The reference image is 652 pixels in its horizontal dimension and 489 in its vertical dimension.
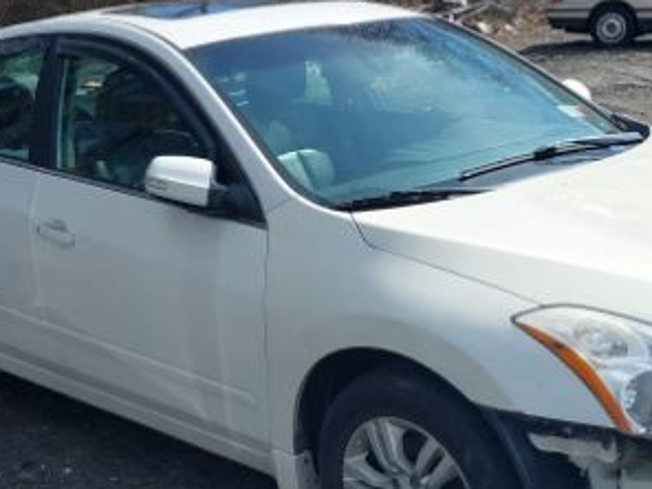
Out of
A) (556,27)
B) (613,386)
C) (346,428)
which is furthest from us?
(556,27)

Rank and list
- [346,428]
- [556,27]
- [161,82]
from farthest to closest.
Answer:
[556,27] > [161,82] > [346,428]

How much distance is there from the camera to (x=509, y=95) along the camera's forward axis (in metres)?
4.84

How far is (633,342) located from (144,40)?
2172 millimetres

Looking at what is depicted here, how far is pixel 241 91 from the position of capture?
14.2ft

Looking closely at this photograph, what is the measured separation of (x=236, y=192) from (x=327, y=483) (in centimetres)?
93

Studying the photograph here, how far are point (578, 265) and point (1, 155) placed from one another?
259cm

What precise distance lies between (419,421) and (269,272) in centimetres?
71

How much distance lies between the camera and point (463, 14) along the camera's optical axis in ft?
73.4

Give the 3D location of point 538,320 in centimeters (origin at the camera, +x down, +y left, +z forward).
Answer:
(19, -54, 332)

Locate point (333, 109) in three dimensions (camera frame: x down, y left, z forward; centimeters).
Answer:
(-45, -3, 441)

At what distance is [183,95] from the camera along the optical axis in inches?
171

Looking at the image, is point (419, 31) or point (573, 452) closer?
point (573, 452)

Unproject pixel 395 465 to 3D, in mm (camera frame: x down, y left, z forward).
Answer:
(615, -193, 3618)

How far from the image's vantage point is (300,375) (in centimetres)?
383

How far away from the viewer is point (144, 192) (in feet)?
14.4

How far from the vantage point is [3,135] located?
5.19m

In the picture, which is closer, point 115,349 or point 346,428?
point 346,428

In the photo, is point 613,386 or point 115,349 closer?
point 613,386

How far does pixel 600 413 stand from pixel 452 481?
537 mm

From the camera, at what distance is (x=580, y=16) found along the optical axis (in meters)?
20.1

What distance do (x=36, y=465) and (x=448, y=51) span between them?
7.31 ft

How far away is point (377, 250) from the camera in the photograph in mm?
3694
